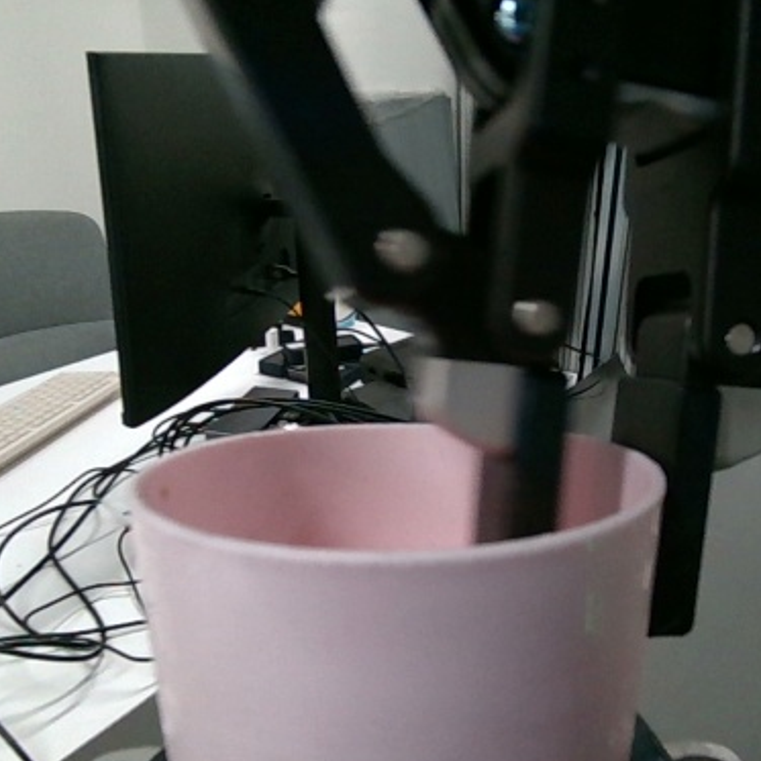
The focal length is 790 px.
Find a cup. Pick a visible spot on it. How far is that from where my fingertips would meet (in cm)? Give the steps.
Where the fingertips would meet: pixel (428, 727), depth ≈ 16.4 cm
Cup: pixel (400, 700), depth ≈ 8.3 cm
Forward = object depth - fingertip depth = 8.3 - 16.4 = -8.1 cm
Right of the fingertips ≈ 0.2 cm
Down from the fingertips ≈ -3.4 cm
Straight-line distance = sqrt(forward^2 + right^2 + down^2) = sqrt((-8.1)^2 + 0.2^2 + (-3.4)^2) = 8.8 cm
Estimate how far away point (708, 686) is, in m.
0.651
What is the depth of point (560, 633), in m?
0.087
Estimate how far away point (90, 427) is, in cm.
105.6
